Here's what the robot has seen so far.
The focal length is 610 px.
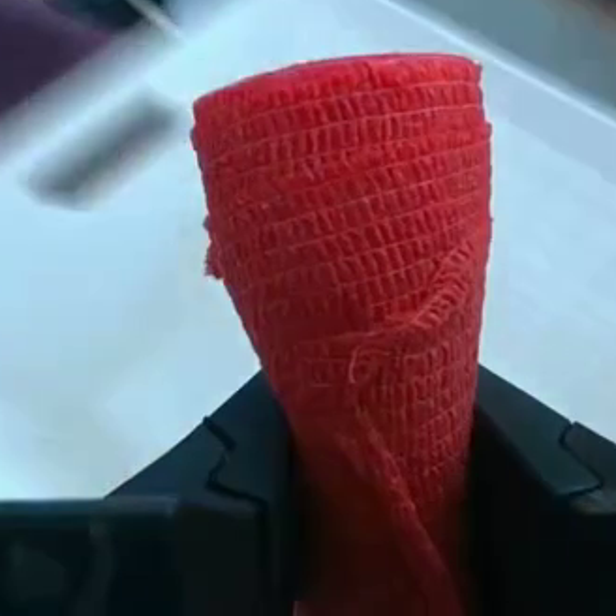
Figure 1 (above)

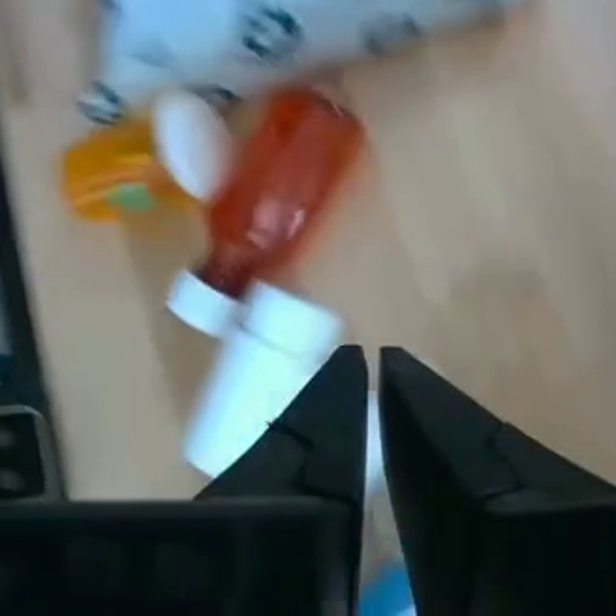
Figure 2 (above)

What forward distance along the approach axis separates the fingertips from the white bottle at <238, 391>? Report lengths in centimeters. 8.8
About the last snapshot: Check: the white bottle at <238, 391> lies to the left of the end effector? Yep.
